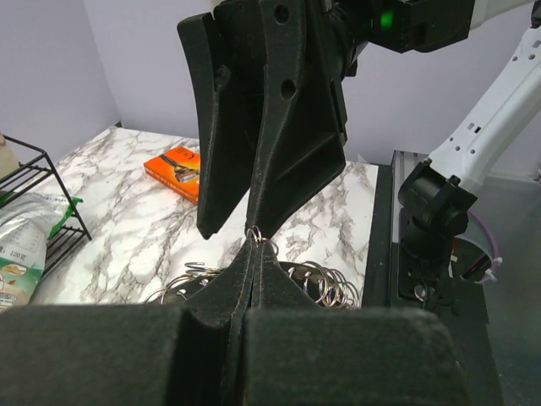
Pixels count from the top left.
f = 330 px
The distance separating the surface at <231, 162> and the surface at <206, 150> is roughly 0.7 inches.
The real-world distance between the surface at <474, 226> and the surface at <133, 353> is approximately 25.7 inches.
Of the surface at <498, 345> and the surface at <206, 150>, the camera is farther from the surface at <498, 345>.
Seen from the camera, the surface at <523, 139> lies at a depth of 25.4 inches.
